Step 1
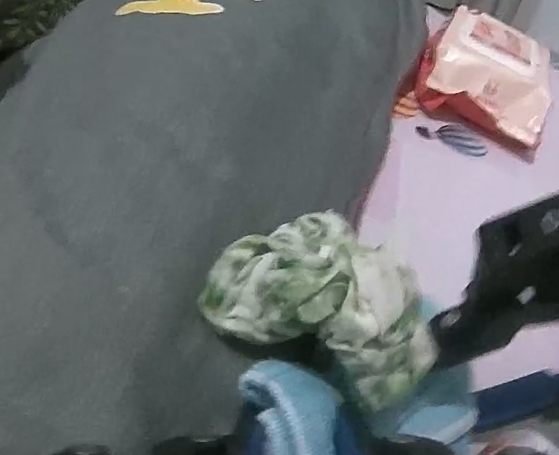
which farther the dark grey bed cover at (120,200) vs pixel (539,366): pixel (539,366)
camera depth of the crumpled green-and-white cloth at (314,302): 6 inches
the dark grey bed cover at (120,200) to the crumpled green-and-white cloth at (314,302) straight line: 3 inches
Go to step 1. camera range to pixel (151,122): 8 inches
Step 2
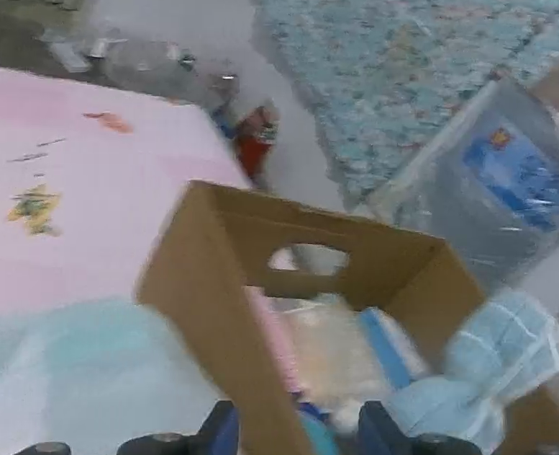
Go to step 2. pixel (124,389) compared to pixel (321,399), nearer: pixel (124,389)
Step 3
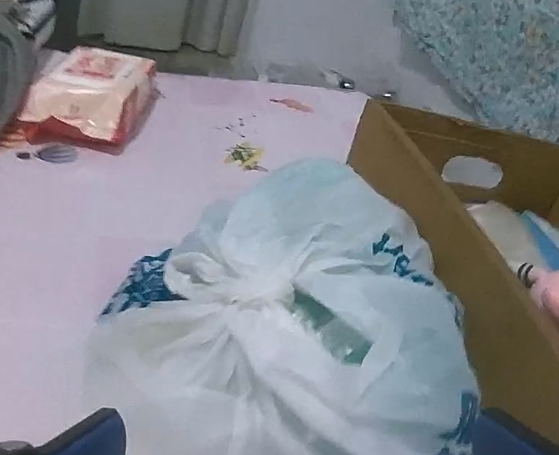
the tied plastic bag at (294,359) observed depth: 10 inches
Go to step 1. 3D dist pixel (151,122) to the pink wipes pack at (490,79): 12 inches
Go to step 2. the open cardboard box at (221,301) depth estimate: 12 inches
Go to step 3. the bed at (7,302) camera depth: 13 inches
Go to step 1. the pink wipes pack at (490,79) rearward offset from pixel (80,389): 11 inches
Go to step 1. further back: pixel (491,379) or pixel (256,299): pixel (491,379)
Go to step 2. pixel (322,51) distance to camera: 65 inches
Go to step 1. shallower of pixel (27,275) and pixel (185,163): pixel (27,275)
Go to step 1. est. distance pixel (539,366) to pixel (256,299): 7 inches
